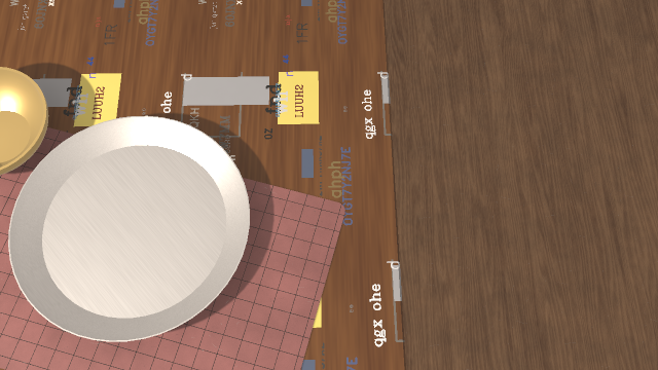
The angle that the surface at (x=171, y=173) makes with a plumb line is 90 degrees.
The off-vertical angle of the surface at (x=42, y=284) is 55 degrees.
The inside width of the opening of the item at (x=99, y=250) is 24 cm.
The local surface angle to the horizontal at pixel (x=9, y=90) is 47 degrees.
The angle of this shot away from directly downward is 23 degrees.
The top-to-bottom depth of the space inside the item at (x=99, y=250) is 2 cm.
